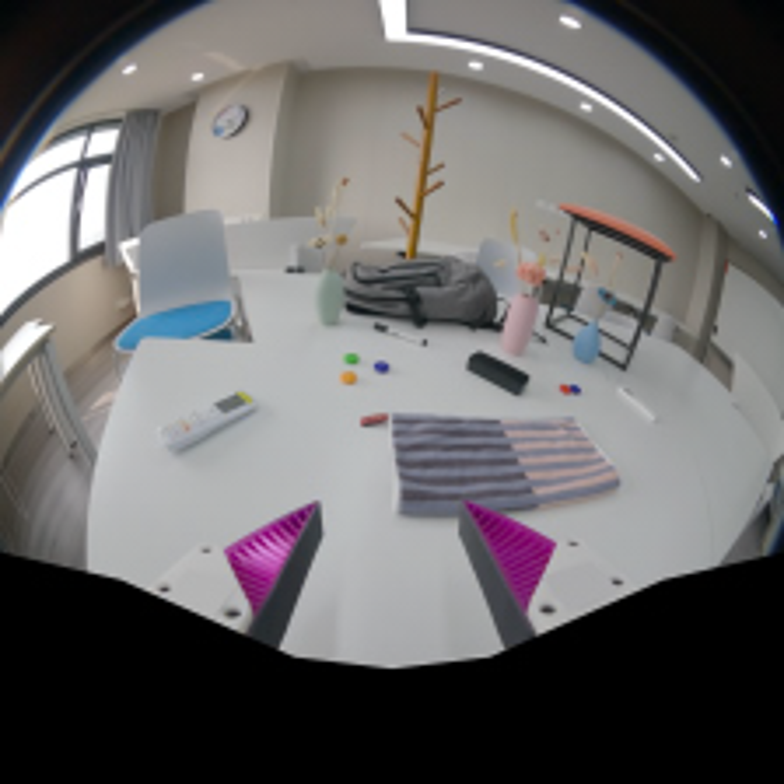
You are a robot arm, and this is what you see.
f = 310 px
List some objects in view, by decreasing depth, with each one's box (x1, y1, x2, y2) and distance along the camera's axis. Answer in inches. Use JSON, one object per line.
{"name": "blue chair", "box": [476, 238, 536, 301], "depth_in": 66.7}
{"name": "blue chair", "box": [116, 210, 238, 354], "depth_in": 36.4}
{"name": "gray backpack", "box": [343, 256, 500, 329], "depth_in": 30.3}
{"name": "blue vase", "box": [574, 318, 602, 364], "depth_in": 29.2}
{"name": "green vase", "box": [315, 270, 346, 326], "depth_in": 27.6}
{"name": "pink vase", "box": [500, 294, 539, 357], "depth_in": 27.2}
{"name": "black case", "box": [466, 354, 528, 396], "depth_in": 23.3}
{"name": "striped cloth", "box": [392, 413, 620, 518], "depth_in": 15.4}
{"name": "white remote control", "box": [158, 392, 256, 452], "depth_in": 13.7}

